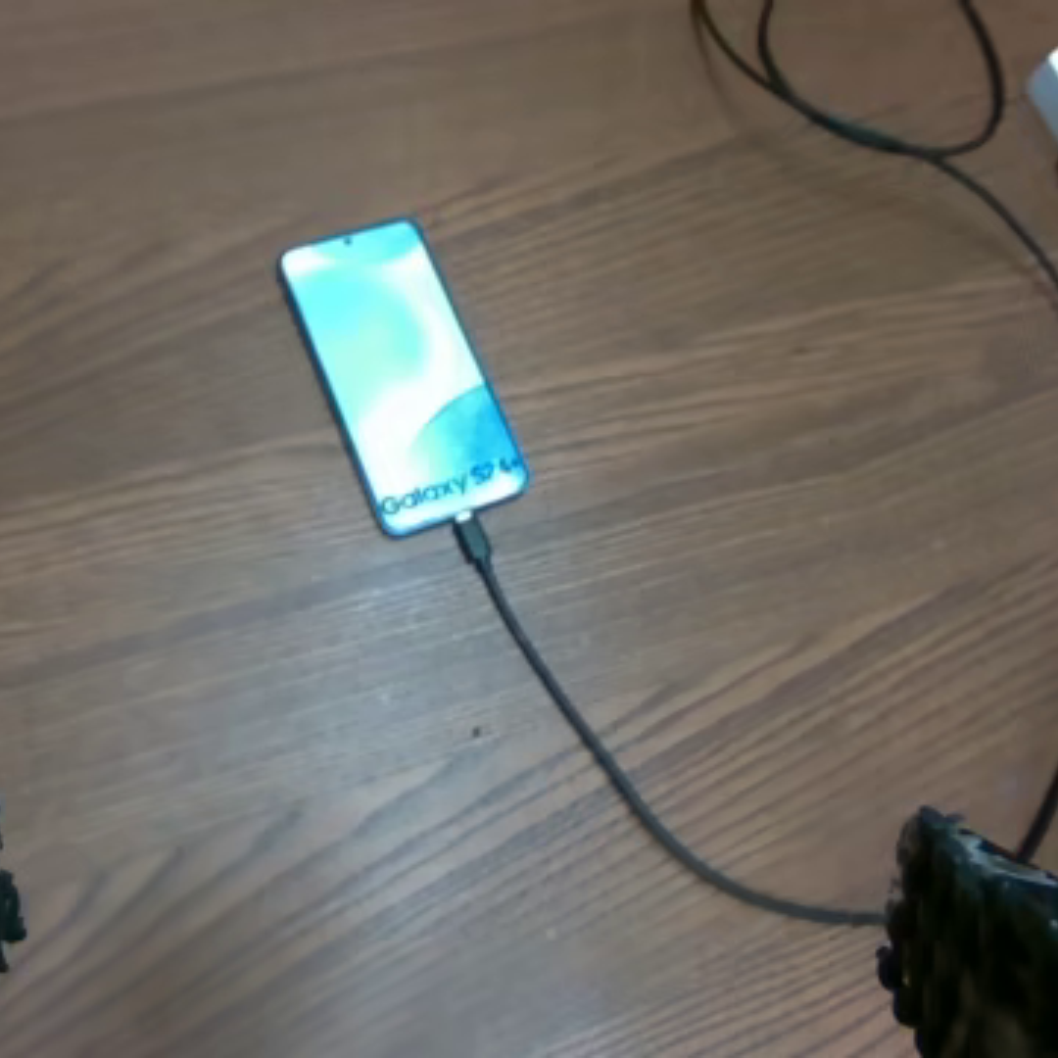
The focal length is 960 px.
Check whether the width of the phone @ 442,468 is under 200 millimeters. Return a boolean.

True

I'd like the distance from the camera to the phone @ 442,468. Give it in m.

0.448 meters.

